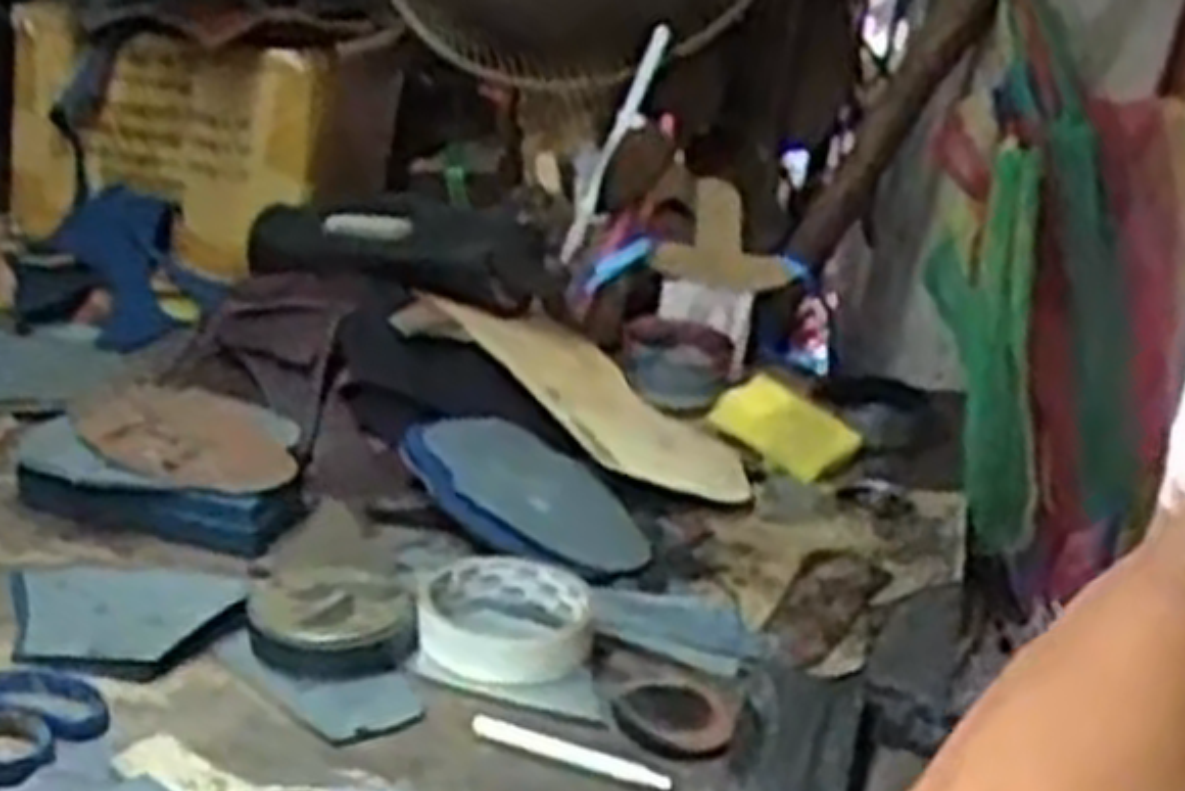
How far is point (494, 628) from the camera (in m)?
0.774
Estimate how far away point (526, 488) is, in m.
0.923
